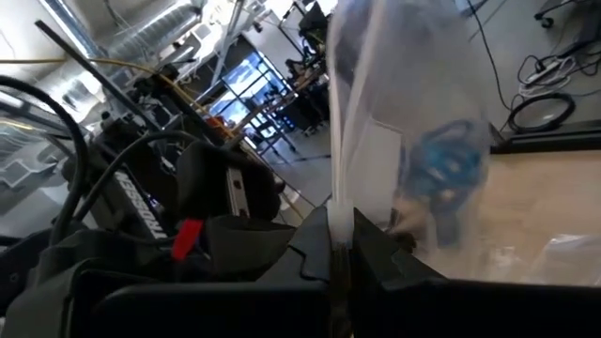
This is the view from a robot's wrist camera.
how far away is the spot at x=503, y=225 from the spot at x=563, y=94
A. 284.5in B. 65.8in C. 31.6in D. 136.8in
B

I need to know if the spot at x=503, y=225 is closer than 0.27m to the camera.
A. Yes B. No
B

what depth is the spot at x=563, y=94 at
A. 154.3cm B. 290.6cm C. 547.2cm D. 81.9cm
A

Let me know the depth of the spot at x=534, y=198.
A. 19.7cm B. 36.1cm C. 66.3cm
B

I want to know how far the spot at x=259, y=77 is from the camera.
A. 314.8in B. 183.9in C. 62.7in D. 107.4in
B

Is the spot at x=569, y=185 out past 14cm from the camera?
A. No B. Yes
B

